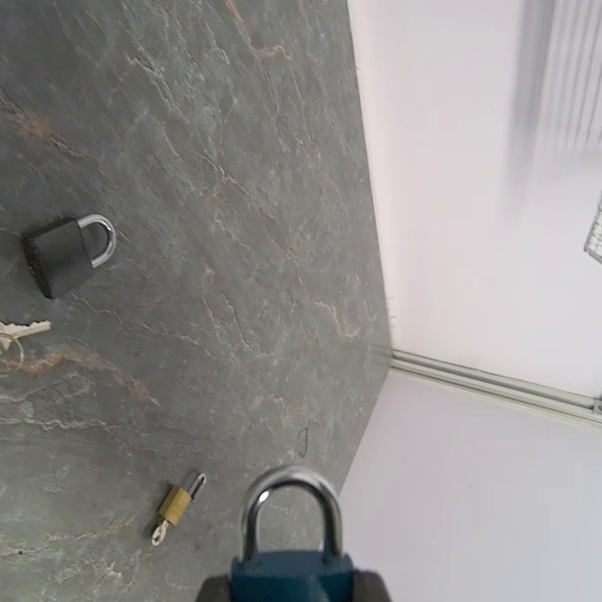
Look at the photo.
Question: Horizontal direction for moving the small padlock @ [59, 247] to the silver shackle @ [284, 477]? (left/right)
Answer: right

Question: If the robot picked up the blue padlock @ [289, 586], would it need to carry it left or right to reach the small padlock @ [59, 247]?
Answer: left

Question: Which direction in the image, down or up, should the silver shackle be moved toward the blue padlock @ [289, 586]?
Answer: down

